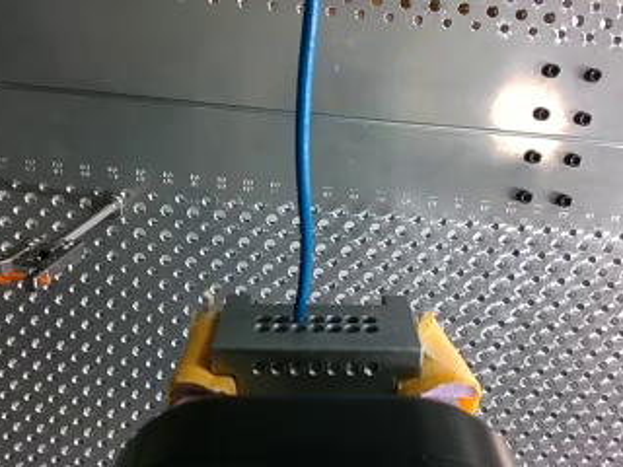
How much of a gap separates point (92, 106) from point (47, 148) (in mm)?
47

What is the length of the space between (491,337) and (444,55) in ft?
0.736

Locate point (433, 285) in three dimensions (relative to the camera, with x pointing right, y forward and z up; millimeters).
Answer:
(96, 462, -41)

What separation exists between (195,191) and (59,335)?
0.165 meters

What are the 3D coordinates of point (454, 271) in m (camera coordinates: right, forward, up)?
(0.112, 0.460, -0.030)

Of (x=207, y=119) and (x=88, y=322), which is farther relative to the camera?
(x=88, y=322)

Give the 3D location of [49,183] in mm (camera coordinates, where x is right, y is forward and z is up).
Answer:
(-194, 437, 37)

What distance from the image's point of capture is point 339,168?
43.6 cm

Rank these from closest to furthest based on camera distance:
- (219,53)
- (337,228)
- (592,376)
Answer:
(219,53) < (337,228) < (592,376)

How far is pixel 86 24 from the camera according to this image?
40.6cm

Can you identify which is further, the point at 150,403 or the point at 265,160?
the point at 150,403

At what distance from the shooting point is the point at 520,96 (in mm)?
423

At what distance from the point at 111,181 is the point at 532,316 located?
344mm

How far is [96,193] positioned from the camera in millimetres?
438

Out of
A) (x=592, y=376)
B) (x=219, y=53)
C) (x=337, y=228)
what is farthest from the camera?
(x=592, y=376)

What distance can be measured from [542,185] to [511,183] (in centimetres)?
2.3

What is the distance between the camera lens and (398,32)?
41.0 cm

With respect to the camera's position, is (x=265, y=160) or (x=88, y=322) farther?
(x=88, y=322)

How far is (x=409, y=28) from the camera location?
0.410 m

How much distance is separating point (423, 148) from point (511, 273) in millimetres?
123

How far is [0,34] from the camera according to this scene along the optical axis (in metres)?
0.408

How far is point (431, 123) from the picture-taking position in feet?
1.403

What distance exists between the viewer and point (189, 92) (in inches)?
16.52
